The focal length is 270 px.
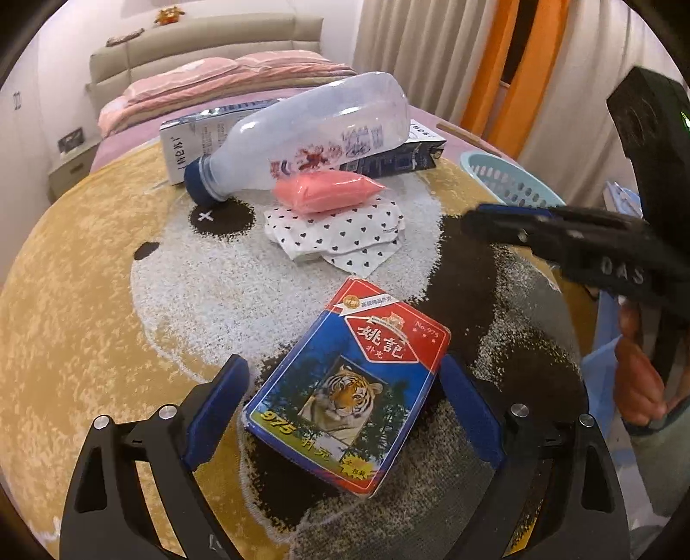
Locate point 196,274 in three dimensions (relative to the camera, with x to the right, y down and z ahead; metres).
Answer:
(-0.090, -0.008, 0.145)

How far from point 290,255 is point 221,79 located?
5.036 feet

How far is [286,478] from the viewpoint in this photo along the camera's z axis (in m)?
0.090

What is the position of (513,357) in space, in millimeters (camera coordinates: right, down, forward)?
(106, 45, 139)

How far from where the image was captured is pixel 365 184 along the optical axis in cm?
16.6

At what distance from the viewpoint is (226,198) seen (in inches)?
7.22

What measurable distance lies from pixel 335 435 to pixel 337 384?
2.1 cm

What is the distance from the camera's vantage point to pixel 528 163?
53.05 inches

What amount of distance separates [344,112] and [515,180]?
1.541 feet

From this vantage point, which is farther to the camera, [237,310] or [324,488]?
[237,310]

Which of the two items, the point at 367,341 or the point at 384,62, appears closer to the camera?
the point at 367,341

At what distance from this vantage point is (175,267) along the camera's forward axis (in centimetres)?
14.5

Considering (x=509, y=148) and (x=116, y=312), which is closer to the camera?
(x=116, y=312)

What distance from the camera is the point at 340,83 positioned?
0.136 m

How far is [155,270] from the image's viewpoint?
14.1cm

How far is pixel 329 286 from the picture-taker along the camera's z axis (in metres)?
0.152

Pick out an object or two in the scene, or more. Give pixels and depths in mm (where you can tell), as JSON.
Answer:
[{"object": "heart-print wrapper", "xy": [340, 237], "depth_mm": 166}, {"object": "carton", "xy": [193, 138], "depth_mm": 165}, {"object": "round panda rug", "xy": [86, 302]}, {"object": "clear bottle", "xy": [310, 134]}, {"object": "pink packet", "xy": [327, 190], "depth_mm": 157}]

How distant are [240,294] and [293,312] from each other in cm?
3.2
